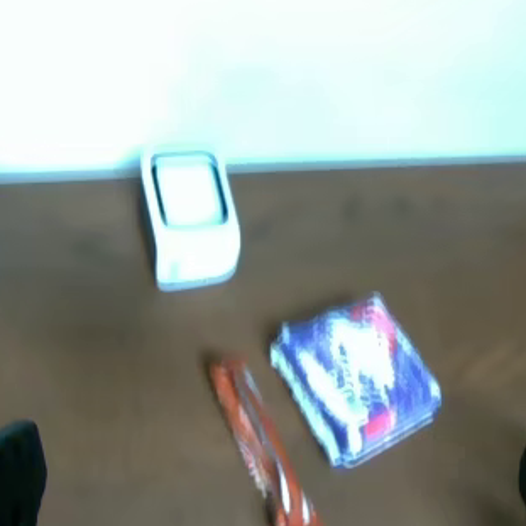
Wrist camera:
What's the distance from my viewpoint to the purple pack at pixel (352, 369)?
The distance from the camera to the purple pack at pixel (352, 369) is 51.2 cm.
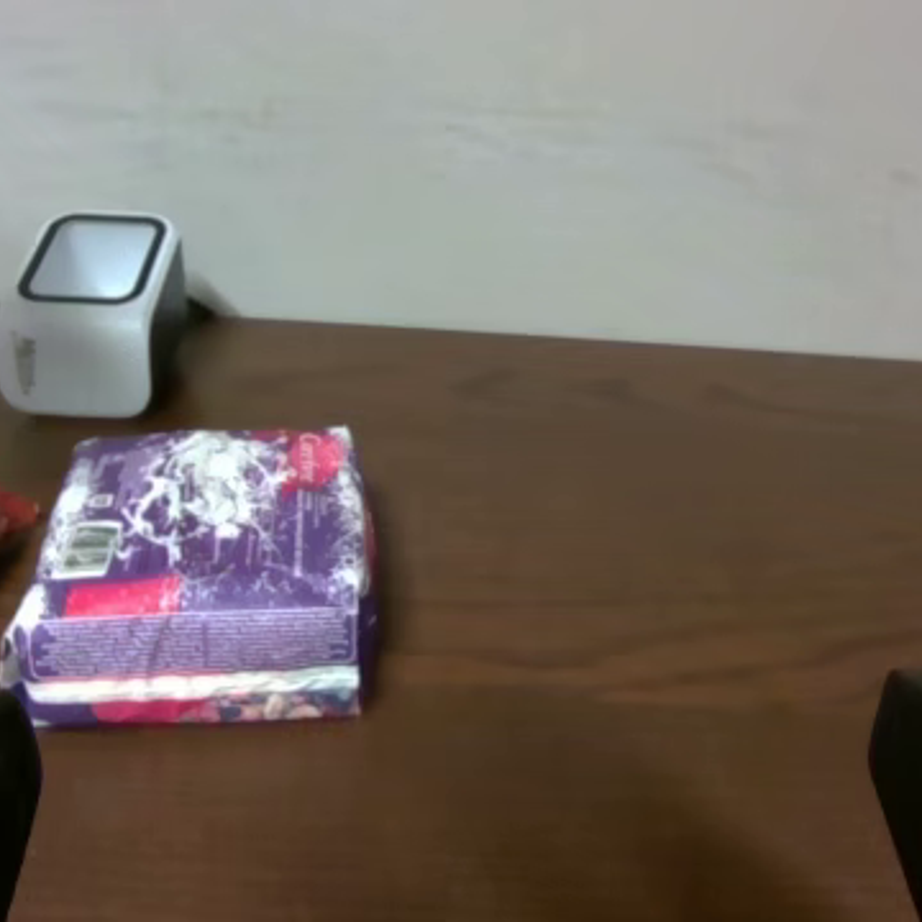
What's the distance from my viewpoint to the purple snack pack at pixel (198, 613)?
The distance from the camera to the purple snack pack at pixel (198, 613) is 27.0 cm.
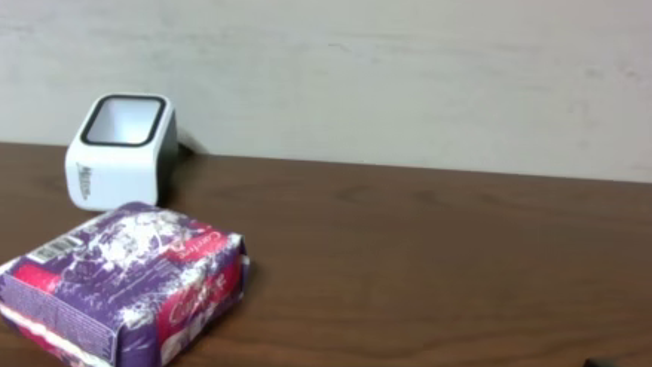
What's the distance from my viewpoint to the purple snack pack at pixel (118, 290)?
The distance from the camera to the purple snack pack at pixel (118, 290) is 28.7 cm.
